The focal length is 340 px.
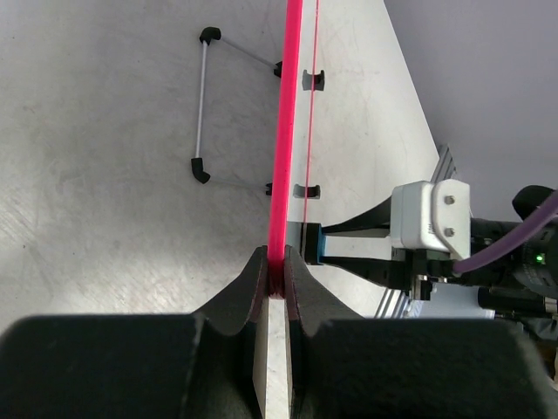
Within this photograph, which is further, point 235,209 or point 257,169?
point 257,169

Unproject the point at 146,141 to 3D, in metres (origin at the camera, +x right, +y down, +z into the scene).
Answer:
(-0.116, -0.063, 0.294)

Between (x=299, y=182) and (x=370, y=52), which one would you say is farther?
(x=370, y=52)

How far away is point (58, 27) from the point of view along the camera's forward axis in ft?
0.820

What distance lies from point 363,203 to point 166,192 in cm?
33.3

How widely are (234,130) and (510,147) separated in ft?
2.238

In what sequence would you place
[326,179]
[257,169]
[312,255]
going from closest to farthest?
[312,255], [257,169], [326,179]

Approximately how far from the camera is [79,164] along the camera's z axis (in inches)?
10.08

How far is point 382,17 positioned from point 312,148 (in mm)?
350

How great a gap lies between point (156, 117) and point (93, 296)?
0.158 metres

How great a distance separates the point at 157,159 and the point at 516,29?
0.672 m

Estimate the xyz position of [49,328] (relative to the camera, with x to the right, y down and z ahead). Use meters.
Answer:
(-0.023, 0.011, 0.033)

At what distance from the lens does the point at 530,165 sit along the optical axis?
0.756m

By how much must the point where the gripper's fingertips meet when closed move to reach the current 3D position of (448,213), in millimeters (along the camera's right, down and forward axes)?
(104, -18, 57)

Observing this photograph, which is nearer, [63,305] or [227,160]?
[63,305]

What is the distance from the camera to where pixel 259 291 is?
9.6 centimetres

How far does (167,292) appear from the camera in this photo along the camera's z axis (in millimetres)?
302

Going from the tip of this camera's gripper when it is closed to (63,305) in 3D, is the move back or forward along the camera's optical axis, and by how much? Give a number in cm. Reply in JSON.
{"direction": "forward", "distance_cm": 9.5}

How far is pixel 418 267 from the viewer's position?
9.94 inches

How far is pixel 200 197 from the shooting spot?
0.331 m

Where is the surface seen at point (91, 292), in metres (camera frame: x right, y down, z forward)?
(-0.144, 0.059, 0.258)

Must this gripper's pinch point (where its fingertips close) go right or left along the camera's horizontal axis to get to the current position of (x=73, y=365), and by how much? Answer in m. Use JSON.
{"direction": "left", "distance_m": 0.017}

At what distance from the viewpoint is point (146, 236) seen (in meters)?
0.291

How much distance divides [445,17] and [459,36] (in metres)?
0.047

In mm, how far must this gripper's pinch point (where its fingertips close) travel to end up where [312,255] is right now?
192

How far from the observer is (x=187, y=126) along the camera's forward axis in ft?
1.063

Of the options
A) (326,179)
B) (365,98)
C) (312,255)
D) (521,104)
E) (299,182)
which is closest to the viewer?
(312,255)
